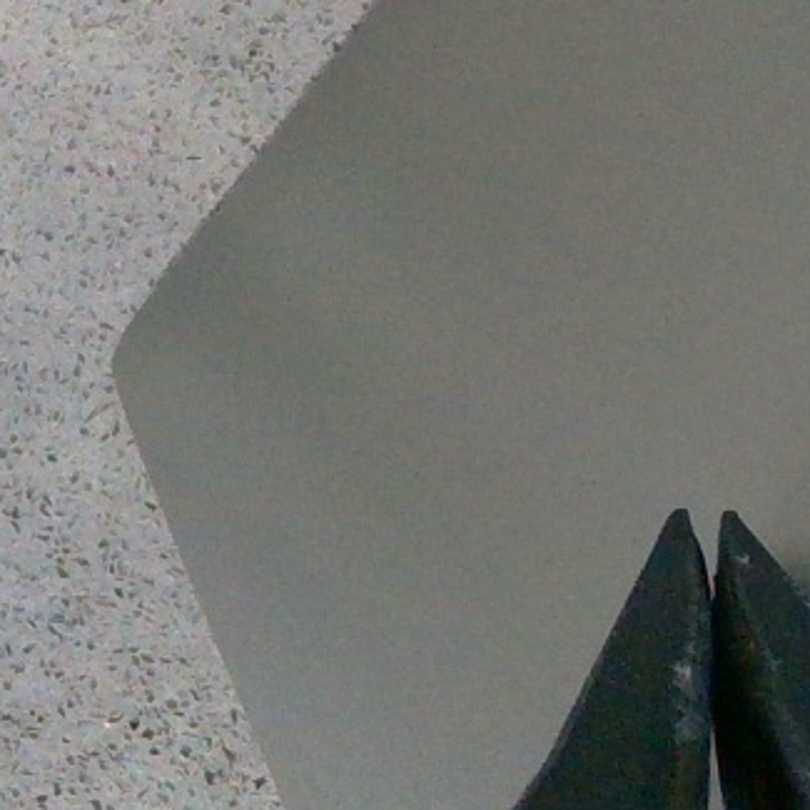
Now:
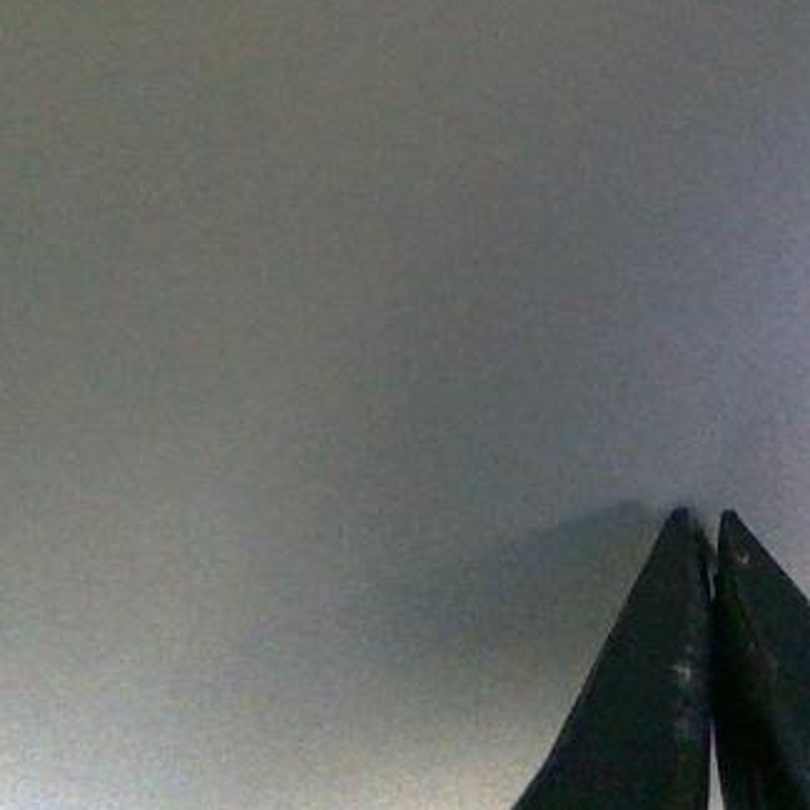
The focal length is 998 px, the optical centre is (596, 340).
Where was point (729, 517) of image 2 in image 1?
on the gripper
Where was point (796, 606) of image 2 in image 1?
on the gripper
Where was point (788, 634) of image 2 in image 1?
on the gripper
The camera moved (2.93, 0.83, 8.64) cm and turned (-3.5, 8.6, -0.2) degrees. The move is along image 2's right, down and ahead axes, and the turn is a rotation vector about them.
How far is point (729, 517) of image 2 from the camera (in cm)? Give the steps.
In image 1: it moves with the camera, so can't triangulate
Depth by eye ~ 9.3 cm
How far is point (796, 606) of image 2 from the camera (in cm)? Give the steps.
In image 1: it moves with the camera, so can't triangulate
Depth by eye ~ 8.1 cm
